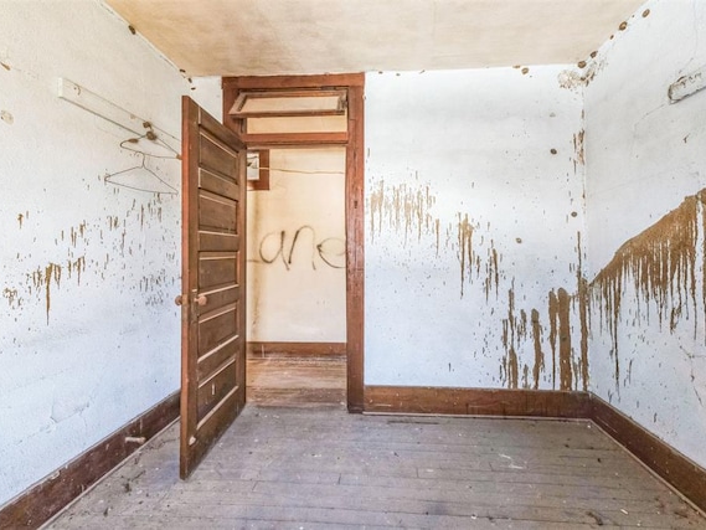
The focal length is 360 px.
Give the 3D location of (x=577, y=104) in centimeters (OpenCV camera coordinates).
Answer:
(150, -106, 233)

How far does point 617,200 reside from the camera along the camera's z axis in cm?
201

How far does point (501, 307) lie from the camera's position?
93.8 inches

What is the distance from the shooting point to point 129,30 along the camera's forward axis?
197cm

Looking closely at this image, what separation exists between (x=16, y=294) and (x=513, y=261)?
2.57 m

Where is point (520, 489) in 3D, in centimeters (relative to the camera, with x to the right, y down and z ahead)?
(78, 104, 163)

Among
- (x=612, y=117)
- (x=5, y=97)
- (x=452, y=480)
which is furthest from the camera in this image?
(x=612, y=117)

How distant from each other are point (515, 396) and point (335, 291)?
6.76ft

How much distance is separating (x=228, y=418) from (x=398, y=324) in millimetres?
1250

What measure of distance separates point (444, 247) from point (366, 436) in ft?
4.28

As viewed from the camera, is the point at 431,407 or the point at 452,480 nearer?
the point at 452,480

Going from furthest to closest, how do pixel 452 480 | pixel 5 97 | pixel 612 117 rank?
pixel 612 117 > pixel 452 480 > pixel 5 97

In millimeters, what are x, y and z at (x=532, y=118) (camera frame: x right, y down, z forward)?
(1211, -982, 2357)

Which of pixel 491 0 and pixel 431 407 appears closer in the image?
pixel 491 0

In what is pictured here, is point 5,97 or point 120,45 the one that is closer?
point 5,97

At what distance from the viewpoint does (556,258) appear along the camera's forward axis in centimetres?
234

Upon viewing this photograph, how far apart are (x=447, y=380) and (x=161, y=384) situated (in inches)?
72.6

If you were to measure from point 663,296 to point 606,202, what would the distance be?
67 centimetres

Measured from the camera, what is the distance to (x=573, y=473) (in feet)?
5.70

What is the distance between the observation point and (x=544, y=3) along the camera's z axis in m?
1.75

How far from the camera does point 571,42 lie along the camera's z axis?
2081 millimetres

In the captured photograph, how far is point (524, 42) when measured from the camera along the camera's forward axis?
6.83ft

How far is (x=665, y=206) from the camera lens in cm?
167
